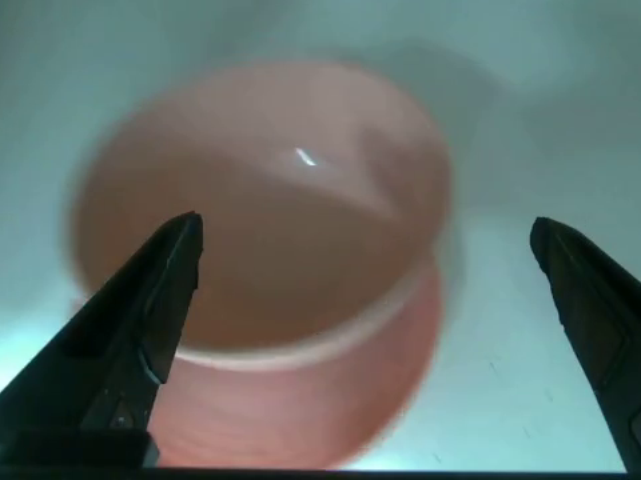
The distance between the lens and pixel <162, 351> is 9.5 centimeters.
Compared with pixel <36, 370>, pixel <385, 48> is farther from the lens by 24.7 centimeters.
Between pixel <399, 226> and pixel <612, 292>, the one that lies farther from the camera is pixel <399, 226>.
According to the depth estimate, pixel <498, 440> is 18.0 centimeters from the camera.
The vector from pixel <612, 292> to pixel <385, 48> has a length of 27.6 centimeters.
